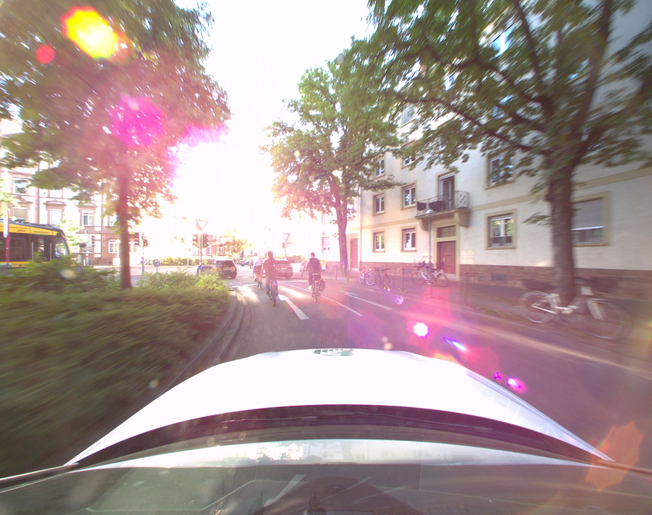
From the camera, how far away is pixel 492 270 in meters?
12.0

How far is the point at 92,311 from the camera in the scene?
3.26 metres

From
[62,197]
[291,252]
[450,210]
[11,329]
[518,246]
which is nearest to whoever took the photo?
[11,329]

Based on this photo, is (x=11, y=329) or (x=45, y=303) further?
(x=45, y=303)

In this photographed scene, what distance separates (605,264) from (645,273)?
953 mm

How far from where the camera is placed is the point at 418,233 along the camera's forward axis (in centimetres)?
1654

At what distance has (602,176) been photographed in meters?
8.26

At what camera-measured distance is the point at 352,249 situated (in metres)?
23.3

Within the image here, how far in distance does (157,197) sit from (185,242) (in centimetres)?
3940

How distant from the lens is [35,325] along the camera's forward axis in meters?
2.72

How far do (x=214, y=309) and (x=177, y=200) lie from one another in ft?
20.2

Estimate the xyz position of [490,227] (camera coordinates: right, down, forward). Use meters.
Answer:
(8.07, -1.42, 12.29)

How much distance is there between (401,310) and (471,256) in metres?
8.33

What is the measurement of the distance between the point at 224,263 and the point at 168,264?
26496 mm

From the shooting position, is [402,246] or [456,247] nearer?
[456,247]

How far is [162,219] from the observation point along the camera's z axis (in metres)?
8.52

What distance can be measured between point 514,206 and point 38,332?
1464cm

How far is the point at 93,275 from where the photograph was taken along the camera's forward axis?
20.8 ft

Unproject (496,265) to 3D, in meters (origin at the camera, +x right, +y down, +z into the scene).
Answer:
(8.05, 0.43, 11.80)

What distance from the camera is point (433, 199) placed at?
1548cm

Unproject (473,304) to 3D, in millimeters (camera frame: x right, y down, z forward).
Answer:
(4374, 1473, 7496)

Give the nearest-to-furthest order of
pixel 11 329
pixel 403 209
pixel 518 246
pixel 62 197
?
pixel 11 329, pixel 518 246, pixel 403 209, pixel 62 197

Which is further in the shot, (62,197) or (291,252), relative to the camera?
(291,252)
